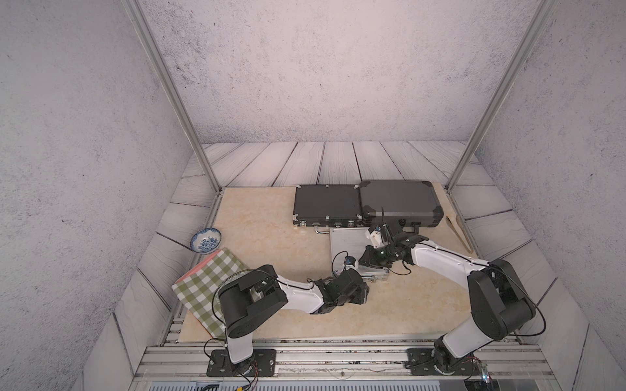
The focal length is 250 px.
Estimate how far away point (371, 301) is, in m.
0.87
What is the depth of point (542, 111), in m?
0.75
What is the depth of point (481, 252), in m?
1.04
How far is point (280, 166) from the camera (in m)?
1.18
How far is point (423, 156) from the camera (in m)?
1.14
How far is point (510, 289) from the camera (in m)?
0.47
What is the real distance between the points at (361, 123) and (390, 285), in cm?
65.0
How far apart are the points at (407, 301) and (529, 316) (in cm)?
43.7
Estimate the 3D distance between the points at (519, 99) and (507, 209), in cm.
38.1
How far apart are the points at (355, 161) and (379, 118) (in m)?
0.23
